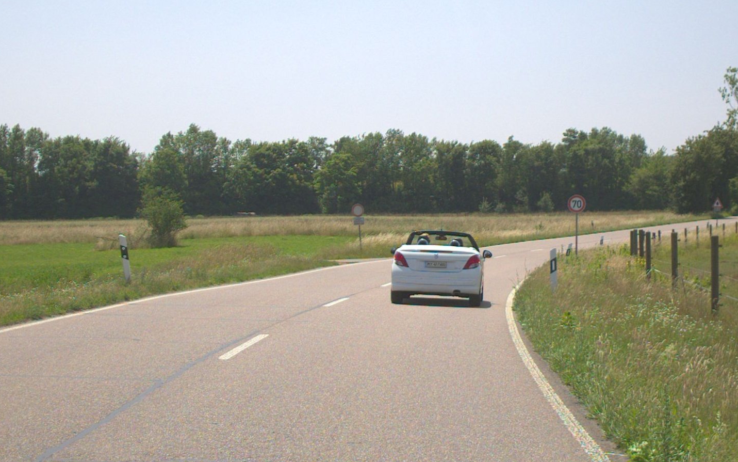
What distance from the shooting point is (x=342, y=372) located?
56.4 ft

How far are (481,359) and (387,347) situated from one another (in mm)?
1547

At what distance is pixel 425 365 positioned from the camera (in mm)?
18042

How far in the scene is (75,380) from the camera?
15.7 m

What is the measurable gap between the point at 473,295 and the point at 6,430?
67.3 ft

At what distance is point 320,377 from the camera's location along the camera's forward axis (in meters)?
16.5

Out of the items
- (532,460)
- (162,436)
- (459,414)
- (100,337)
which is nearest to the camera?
(532,460)

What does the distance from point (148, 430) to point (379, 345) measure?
8.66 meters

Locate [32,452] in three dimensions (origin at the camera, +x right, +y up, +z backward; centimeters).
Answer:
(-212, -138, -1109)

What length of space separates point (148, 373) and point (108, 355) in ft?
6.73

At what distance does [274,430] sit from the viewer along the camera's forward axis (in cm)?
1241

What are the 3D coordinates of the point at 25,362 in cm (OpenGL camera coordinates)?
(-337, -128, -1733)

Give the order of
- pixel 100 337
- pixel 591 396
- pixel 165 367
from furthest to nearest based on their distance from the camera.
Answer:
pixel 100 337 > pixel 165 367 > pixel 591 396

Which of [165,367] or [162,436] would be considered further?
[165,367]

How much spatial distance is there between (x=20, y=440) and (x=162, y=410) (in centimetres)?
207

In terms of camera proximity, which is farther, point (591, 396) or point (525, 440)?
point (591, 396)

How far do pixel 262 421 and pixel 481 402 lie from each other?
2.30 m

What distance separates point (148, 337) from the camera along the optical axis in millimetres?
21240

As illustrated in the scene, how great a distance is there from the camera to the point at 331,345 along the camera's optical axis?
817 inches

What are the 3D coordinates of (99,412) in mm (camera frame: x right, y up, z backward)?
(-2044, -1363, -13396)

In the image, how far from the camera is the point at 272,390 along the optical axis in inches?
600

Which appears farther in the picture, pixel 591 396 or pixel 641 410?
pixel 591 396

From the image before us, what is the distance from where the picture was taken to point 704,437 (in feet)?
34.1
